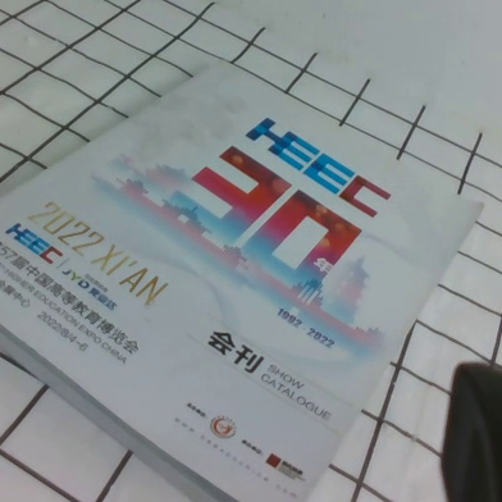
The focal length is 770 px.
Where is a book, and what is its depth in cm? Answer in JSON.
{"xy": [211, 273], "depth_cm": 41.6}
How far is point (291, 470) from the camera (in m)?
0.340
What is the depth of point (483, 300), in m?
0.480
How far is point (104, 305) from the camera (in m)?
0.380
